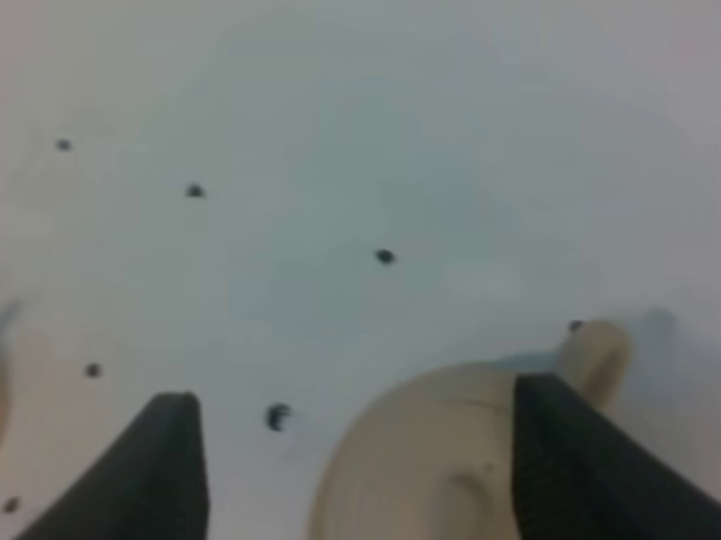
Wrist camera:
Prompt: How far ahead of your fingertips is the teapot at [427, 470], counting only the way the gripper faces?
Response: 7.2 cm

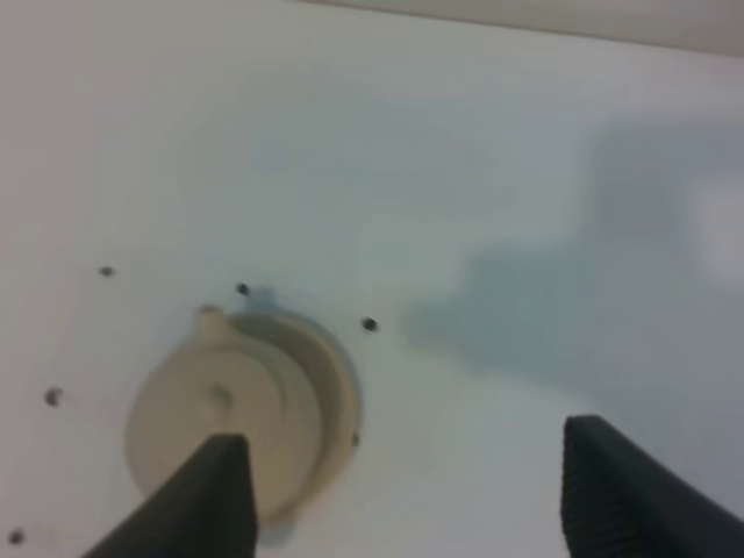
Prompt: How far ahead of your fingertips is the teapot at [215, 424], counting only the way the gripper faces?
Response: 15.7 cm

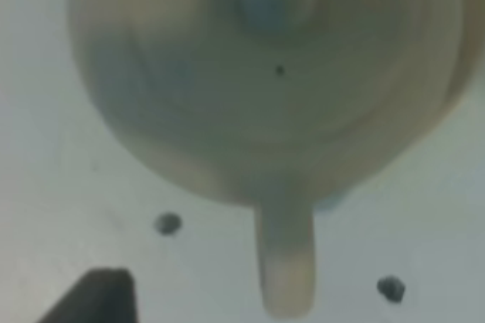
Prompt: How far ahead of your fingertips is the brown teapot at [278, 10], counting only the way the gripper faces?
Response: 11.4 cm

